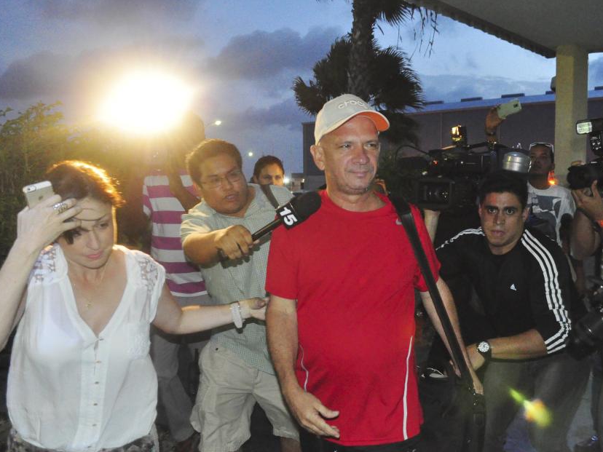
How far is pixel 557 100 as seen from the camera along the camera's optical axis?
13851mm

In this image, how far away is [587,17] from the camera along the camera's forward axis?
11.2 meters

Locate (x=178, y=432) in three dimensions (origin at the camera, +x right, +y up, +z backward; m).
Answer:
(-1.00, -1.68, -4.56)

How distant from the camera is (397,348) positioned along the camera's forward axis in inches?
97.2

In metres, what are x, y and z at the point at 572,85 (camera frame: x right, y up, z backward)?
(6.58, 3.42, -13.47)

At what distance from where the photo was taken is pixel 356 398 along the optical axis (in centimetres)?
241

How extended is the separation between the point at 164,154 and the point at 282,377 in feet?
9.16

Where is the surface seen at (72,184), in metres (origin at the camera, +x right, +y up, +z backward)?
(-0.91, 0.16, -2.23)

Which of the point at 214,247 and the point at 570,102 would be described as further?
the point at 570,102

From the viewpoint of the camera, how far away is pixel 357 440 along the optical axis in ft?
7.81

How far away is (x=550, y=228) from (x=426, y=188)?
9.01 feet

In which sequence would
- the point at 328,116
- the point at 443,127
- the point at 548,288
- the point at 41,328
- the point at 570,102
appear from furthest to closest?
the point at 443,127 → the point at 570,102 → the point at 548,288 → the point at 328,116 → the point at 41,328

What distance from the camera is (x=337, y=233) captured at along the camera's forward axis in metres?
2.51

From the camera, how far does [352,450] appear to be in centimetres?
240

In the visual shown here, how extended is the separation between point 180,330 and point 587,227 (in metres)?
3.29

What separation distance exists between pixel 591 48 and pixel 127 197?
1318 centimetres

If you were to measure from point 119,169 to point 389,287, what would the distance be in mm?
3500

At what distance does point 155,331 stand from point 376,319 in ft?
8.58

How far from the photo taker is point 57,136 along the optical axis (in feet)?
14.8

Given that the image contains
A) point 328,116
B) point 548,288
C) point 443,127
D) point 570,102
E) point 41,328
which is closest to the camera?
point 41,328

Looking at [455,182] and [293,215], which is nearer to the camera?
[293,215]

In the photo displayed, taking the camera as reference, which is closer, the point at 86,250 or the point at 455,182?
the point at 86,250

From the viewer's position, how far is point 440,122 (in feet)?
128
